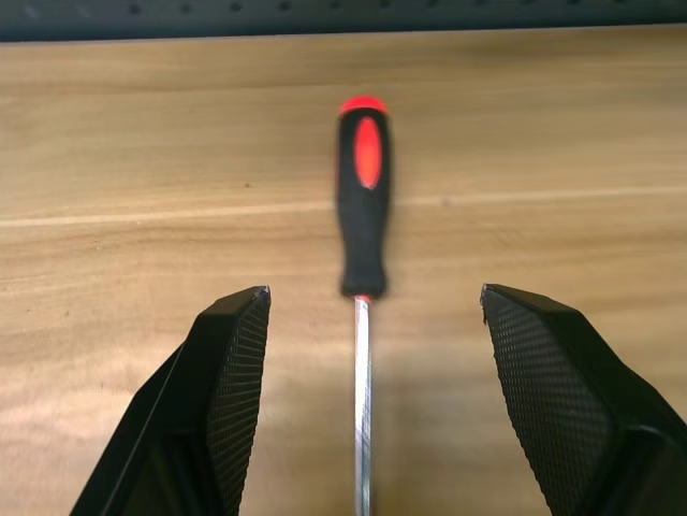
Length of the straight line joining pixel column 142, row 111 and the screwdriver at pixel column 364, row 210 in millimeters? 128
At what distance from the camera does the screwdriver at pixel column 364, row 210 appear in millimeters? 175
is pixel column 81, row 80 behind pixel column 520, row 339 depth-wise Yes
What distance is pixel column 628, row 242 from the camera at in millimeters? 190
